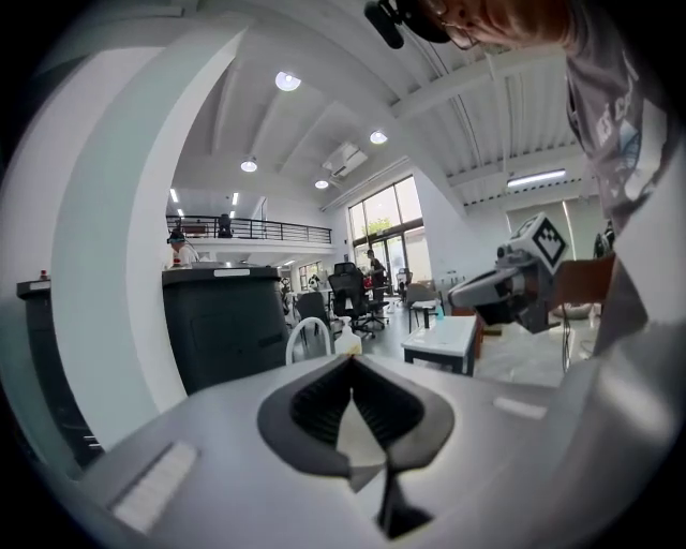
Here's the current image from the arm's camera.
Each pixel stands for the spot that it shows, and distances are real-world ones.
**Say how far point (414, 226) is from point (487, 223).**
approx 2.26 metres

**Please determine whether point (487, 223) is closer to the camera than point (360, 152). True or false?**
True

**Give me the depth of point (496, 290).**
Its depth is about 0.17 metres.

**Please report the distance between the lens and point (326, 154).**
The depth is 4.87 metres.

**Say how much deeper point (373, 216) sits than point (414, 226).**
Depth difference is 1.16 metres.

**Camera distance of point (452, 247)?**
It's about 4.12 metres away.

